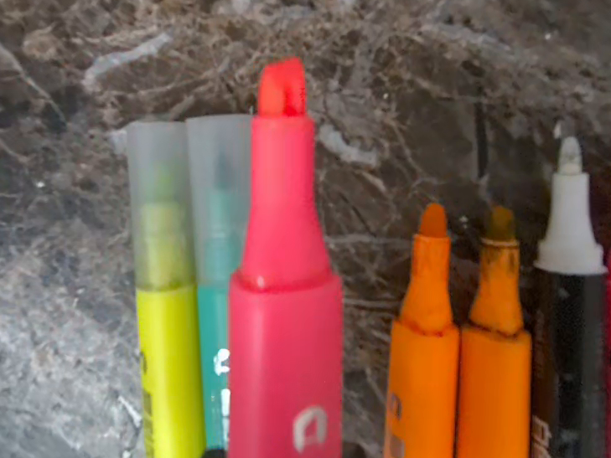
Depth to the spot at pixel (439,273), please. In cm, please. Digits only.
12.9
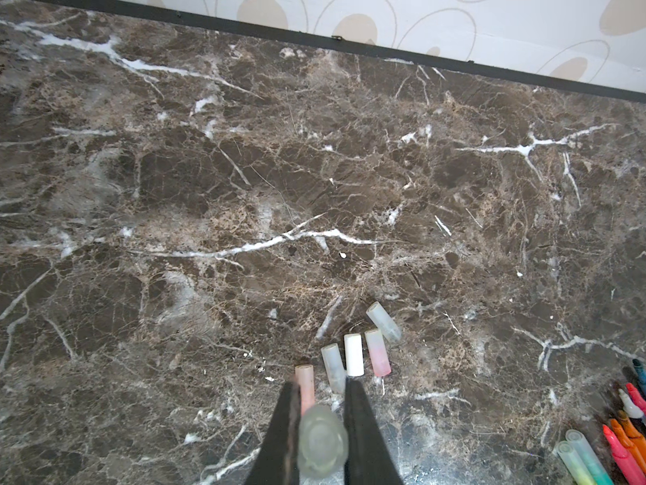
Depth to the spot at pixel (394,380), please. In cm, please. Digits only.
25.2
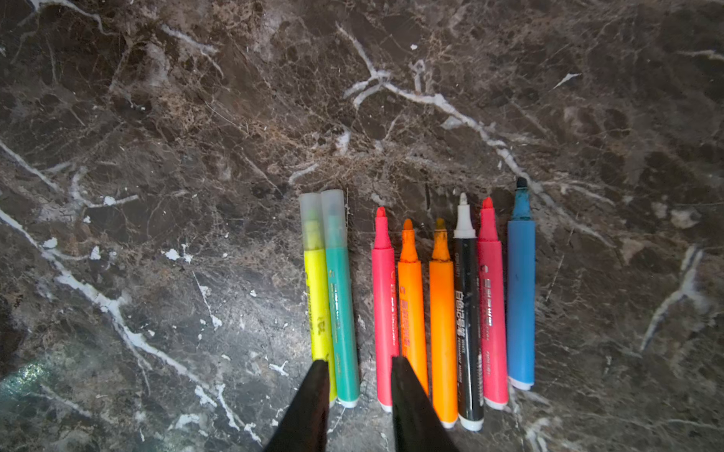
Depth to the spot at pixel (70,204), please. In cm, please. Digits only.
19.5
